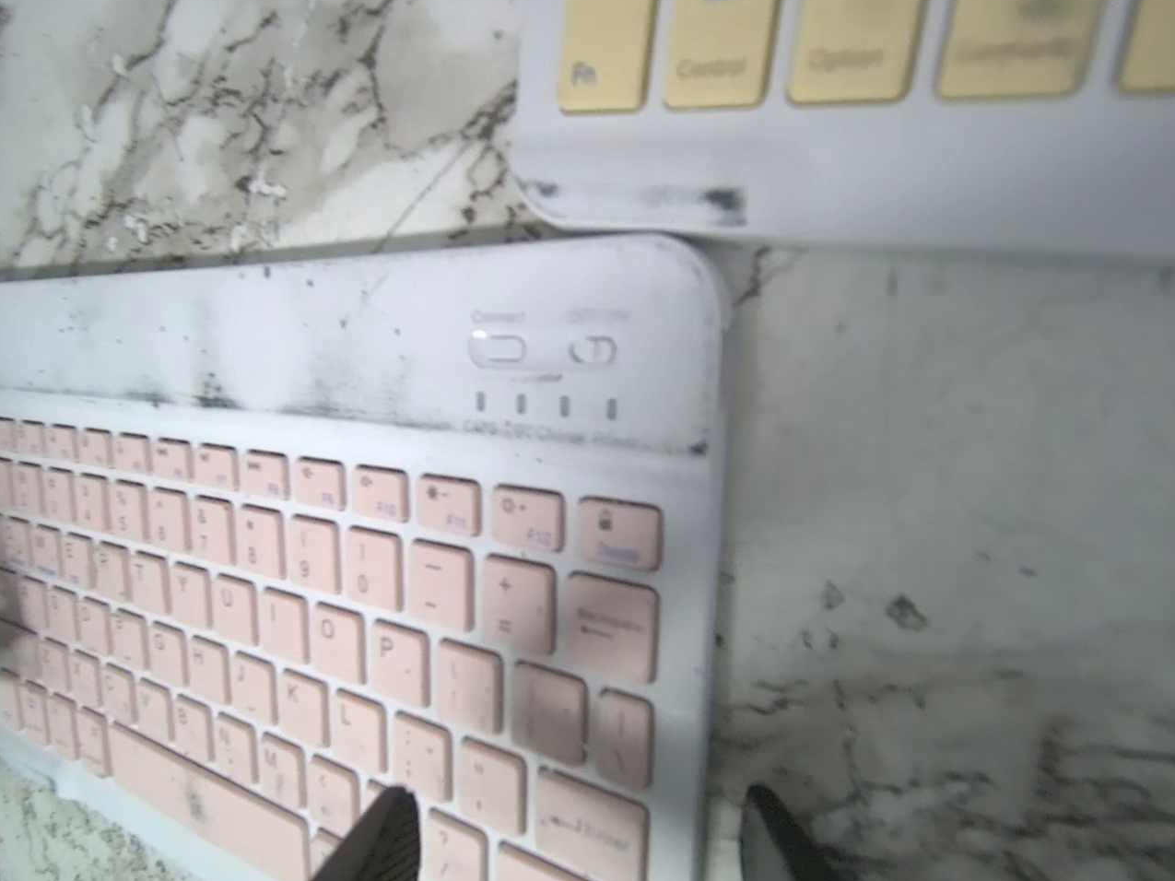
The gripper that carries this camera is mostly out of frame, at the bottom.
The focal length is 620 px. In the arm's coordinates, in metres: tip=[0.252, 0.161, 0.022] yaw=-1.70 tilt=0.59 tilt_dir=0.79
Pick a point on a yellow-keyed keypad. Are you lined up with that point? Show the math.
Yellow-keyed keypad: pixel (857, 59)
Where the gripper would land: (606, 803)
Gap right in the image ≈ 0.033 m
Gap up in the image ≈ 0.100 m
Image right, in the arm's axes = (cos(yaw), sin(yaw)) = (cos(-1.70), sin(-1.70)) = (-0.129, -0.992)
Image up, in the arm's axes = (-sin(yaw), cos(yaw)) = (0.992, -0.129)
Move = gap right × image right + gap up × image up = 0.033 × (-0.129, -0.992) + 0.100 × (0.992, -0.129) = (0.095, -0.046) m
Target = tip + move = (0.252, 0.161) + (0.095, -0.046) = (0.347, 0.115) m
Length of the move = √(0.095² + (-0.046)²) = 0.106 m
Lined up (within 0.02 m)? 0.106 ≥ 0.02, so no
